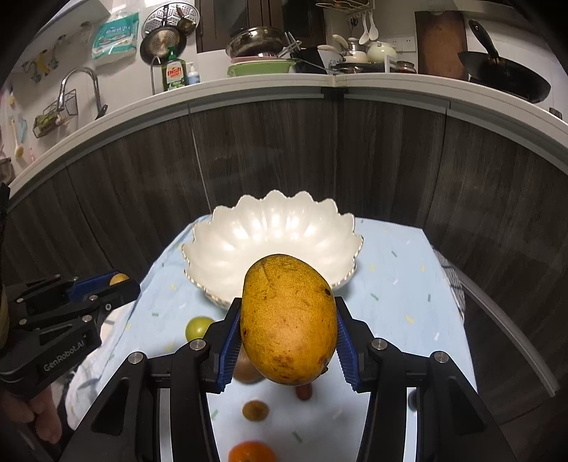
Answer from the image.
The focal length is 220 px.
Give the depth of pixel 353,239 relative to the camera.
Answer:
32.9 centimetres
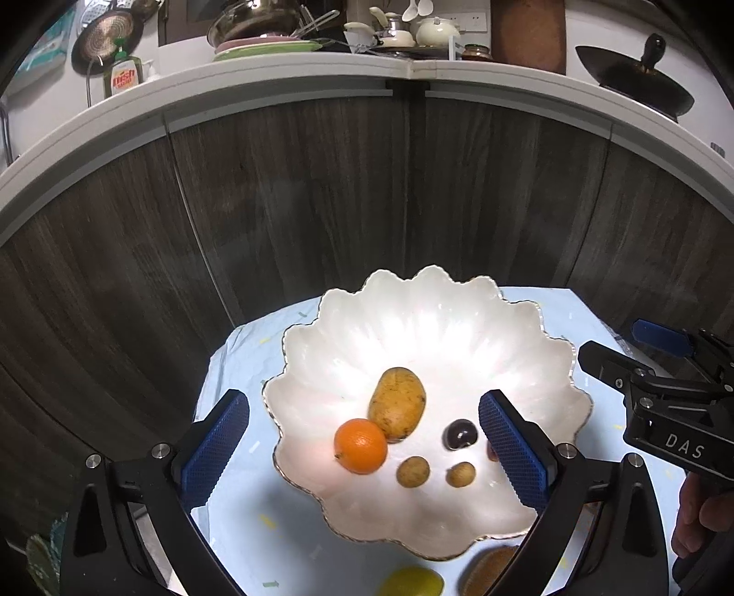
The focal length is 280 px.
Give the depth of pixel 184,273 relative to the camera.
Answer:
33.1 centimetres
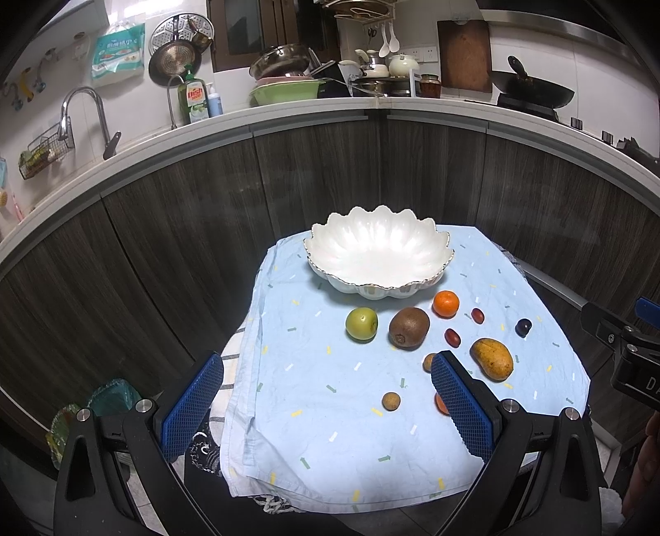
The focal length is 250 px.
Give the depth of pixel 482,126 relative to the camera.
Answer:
45.8 centimetres
